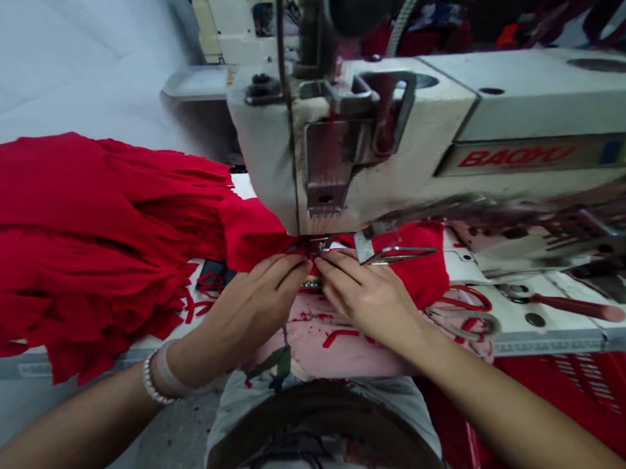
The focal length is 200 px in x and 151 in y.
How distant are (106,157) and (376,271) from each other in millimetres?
401

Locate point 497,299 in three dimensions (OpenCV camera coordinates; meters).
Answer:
(0.291, 0.136, 0.342)

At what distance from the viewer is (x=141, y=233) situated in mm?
287

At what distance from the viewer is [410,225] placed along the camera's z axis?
0.282 meters

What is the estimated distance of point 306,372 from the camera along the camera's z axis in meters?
0.261

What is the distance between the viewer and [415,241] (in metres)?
0.265

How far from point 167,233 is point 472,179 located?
0.376m

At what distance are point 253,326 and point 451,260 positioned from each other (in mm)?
251

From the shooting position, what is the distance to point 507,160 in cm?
9.5

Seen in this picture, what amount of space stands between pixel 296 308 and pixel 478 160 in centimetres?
29.5

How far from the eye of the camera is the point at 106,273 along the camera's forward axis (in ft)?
0.742

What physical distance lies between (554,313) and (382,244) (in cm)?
32.4

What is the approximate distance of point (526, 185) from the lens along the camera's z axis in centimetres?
11.4

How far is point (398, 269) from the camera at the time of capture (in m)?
0.244

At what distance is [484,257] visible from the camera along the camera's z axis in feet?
0.885

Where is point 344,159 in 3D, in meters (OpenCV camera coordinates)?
(0.013, -0.042, 0.087)

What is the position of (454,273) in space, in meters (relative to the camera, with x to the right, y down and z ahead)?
(0.167, 0.062, 0.254)
